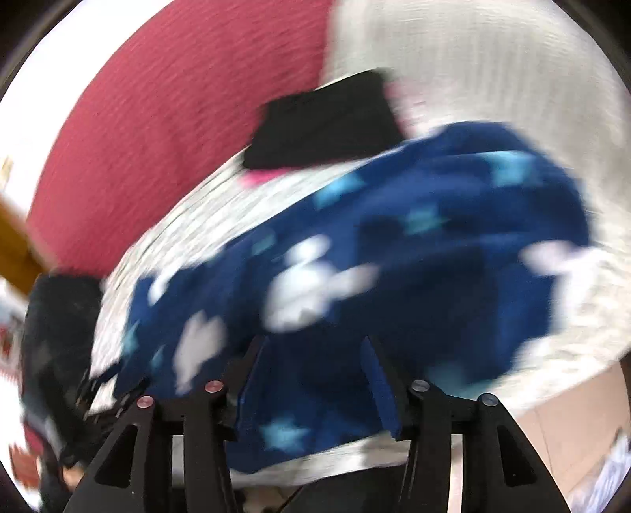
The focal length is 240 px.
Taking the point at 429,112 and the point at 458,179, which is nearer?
the point at 458,179

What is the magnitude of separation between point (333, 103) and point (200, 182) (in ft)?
1.23

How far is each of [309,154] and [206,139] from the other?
0.30 meters

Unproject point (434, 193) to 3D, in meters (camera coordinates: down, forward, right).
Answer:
(-0.059, 0.164, 0.088)

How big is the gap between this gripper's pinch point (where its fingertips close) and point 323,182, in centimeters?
22.6

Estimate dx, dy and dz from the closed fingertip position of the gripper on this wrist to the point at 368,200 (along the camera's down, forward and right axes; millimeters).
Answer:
(-97, 69, 41)

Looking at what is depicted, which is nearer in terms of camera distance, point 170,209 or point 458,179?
point 458,179

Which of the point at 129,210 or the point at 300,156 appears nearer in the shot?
the point at 300,156

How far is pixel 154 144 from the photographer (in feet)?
1.34

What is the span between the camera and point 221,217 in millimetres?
399

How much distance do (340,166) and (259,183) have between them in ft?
0.51

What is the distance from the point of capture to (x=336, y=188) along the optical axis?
22.4 centimetres

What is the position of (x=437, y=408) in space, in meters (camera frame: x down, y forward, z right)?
(0.043, 0.061, 0.038)

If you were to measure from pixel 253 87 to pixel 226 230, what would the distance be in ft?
1.07

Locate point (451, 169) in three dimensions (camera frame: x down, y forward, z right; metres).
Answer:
(-0.082, 0.164, 0.107)

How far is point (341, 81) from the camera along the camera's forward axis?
1.123ft

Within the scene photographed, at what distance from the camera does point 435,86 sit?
0.875 feet

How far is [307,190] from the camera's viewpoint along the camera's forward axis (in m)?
0.31

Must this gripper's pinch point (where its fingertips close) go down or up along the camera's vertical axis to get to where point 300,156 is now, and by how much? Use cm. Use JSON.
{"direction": "up", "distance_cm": 20.7}

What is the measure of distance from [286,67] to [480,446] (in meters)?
0.60

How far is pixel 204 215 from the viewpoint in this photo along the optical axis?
0.43 metres

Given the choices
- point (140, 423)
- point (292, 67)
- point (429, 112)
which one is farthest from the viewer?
point (292, 67)

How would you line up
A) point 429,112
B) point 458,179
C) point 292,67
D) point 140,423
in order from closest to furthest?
point 140,423, point 458,179, point 429,112, point 292,67

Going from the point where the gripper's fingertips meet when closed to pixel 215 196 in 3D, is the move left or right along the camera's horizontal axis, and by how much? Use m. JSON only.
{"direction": "left", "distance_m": 0.209}

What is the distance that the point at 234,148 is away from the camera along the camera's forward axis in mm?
492

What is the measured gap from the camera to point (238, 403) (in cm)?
6.9

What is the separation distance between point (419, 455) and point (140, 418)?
8.3 centimetres
